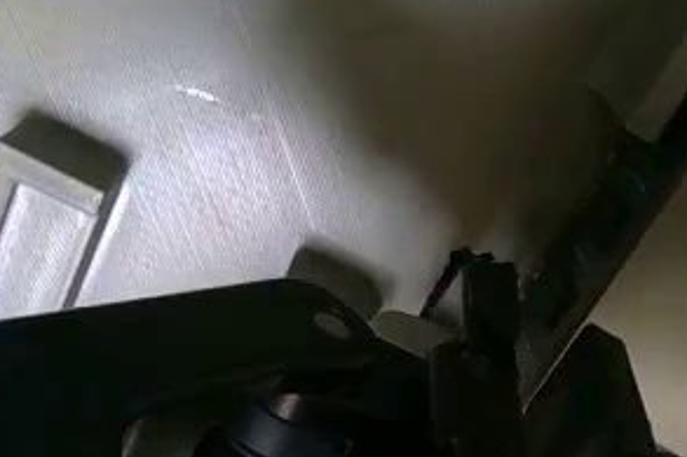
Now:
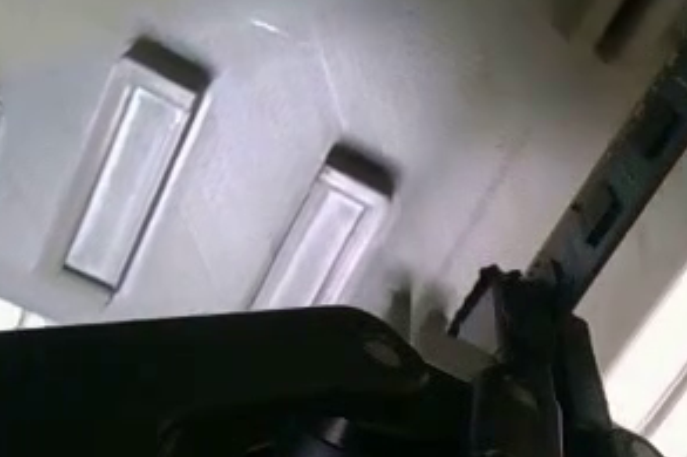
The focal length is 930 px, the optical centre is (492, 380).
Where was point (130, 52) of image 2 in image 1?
[12, 135]
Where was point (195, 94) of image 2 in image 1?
[104, 190]
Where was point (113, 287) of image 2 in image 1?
hidden
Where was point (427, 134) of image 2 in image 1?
[425, 234]
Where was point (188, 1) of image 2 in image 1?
[93, 61]
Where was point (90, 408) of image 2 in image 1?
on the gripper
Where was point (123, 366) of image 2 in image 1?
on the gripper
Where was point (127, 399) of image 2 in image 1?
on the gripper
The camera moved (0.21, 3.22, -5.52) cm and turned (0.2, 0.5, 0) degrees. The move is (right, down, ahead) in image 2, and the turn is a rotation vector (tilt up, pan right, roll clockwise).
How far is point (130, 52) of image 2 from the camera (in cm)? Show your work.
Same point in image 1: (12, 135)
Lens distortion: small
Corrected for the turn = (12, 135) rotated by (-0.2, -0.5, 0) degrees = (2, 137)
Disparity in x = 2 - 130 = -128 px
Pixels from centre = 2 - 492 = -490 px
Depth = (focal length * move right - pixels from centre * move ahead) / disparity = (930 * 0.21 - (-490) * (-5.52)) / (-128) = (195.3 - 2704.8) / (-128) = -2509.5 / (-128) = 19.6 cm
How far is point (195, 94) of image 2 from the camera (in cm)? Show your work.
Same point in image 1: (104, 190)
Lens distortion: small
Corrected for the turn = (104, 190) rotated by (-0.2, -0.5, 0) degrees = (95, 193)
Disparity in x = 95 - 195 = -100 px
Pixels from centre = 95 - 492 = -397 px
Depth = (focal length * move right - pixels from centre * move ahead) / disparity = (930 * 0.21 - (-397) * (-5.52)) / (-100) = (195.3 - 2191.44) / (-100) = -1996.14 / (-100) = 20.0 cm
